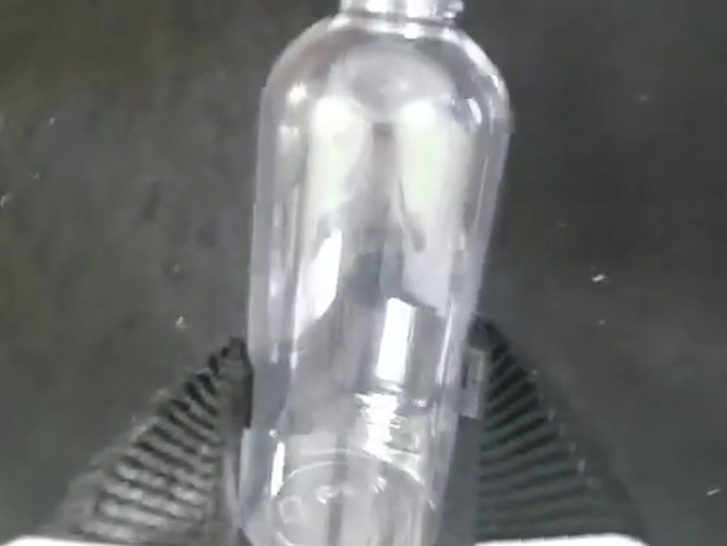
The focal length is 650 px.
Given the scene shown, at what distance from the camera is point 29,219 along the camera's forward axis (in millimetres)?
219

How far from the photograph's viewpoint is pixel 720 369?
0.574 feet

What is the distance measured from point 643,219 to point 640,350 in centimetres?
3.7

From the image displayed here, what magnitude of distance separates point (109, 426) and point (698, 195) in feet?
0.65

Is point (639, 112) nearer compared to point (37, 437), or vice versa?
point (639, 112)

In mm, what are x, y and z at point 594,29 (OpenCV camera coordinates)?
(58, -61, 163)

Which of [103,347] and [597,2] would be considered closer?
[597,2]

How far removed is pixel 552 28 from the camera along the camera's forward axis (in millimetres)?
165

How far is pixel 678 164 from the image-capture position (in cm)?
16.6

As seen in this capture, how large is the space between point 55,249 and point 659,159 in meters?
0.19

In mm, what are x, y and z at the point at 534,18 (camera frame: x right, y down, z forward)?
(44, -65, 166)

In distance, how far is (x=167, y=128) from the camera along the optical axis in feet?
0.65

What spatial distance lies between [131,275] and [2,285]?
50 millimetres

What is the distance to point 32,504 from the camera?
0.817ft

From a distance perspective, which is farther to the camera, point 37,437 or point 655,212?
point 37,437

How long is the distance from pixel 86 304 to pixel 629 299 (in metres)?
0.17

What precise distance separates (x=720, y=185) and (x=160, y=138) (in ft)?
0.52

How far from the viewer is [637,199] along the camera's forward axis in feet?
0.56

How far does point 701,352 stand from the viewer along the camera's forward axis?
175mm

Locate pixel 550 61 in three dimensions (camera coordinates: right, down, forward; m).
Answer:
(0.048, -0.054, 0.167)

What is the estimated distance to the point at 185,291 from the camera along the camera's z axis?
8.28 inches
